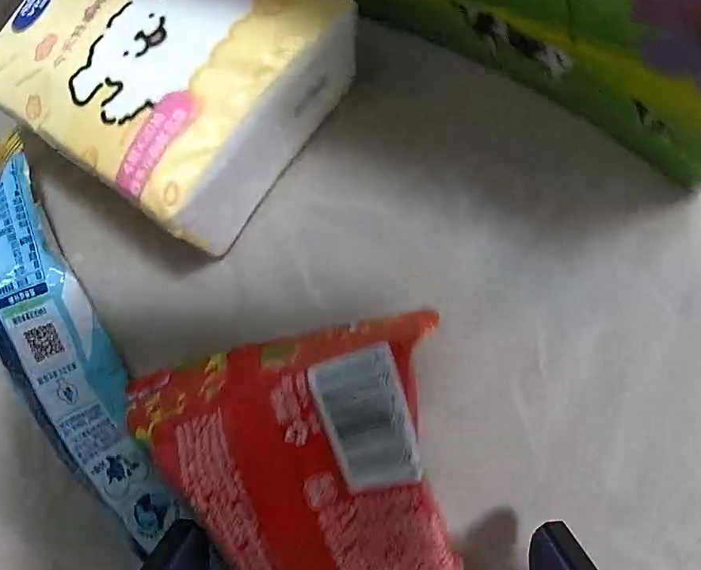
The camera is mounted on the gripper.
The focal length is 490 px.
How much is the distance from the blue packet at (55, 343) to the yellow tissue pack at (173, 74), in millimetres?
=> ~74 millimetres
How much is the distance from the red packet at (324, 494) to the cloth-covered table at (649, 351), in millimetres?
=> ~89 millimetres
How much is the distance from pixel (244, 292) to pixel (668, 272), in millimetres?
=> ~108 millimetres
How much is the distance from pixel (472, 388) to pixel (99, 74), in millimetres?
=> ~112 millimetres
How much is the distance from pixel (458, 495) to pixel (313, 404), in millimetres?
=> ~48 millimetres
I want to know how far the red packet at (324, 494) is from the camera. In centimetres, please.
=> The depth is 8.6 centimetres.
